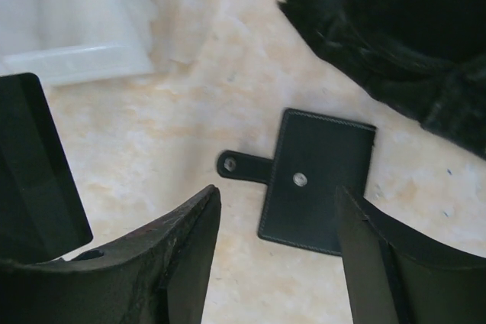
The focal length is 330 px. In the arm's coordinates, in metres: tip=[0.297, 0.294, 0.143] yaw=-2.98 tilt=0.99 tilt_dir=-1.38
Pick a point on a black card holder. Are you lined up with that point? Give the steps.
Black card holder: at (314, 181)
Going straight down, the gripper lands at: (288, 188)
Gap right in the picture: about 0.020 m
Gap up in the picture: about 0.006 m
Picture right, in the arm's axes = (cos(yaw), sin(yaw)) = (cos(-2.98), sin(-2.98)) = (-0.987, -0.161)
Picture up, in the arm's axes = (-sin(yaw), cos(yaw)) = (0.161, -0.987)
Move = gap right * picture right + gap up * picture up = 0.020 * (-0.987, -0.161) + 0.006 * (0.161, -0.987) = (-0.019, -0.009) m
Target = tip + move = (0.297, 0.294) + (-0.019, -0.009) = (0.278, 0.285) m
Distance to move = sqrt((-0.019)^2 + (-0.009)^2) = 0.021 m
Lined up (within 0.02 m)? 0.021 >= 0.02, so no
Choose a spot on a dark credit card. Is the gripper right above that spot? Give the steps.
Dark credit card: at (17, 166)
Going straight down, the gripper lands at: (288, 188)
Gap right in the picture: about -0.100 m
Gap up in the picture: about 0.009 m
Picture right, in the arm's axes = (cos(yaw), sin(yaw)) = (cos(-2.98), sin(-2.98)) = (-0.987, -0.161)
Picture up, in the arm's axes = (-sin(yaw), cos(yaw)) = (0.161, -0.987)
Move = gap right * picture right + gap up * picture up = -0.100 * (-0.987, -0.161) + 0.009 * (0.161, -0.987) = (0.100, 0.007) m
Target = tip + move = (0.297, 0.294) + (0.100, 0.007) = (0.397, 0.301) m
Distance to move = sqrt(0.100^2 + 0.007^2) = 0.100 m
Lined up (within 0.02 m)? 0.100 >= 0.02, so no
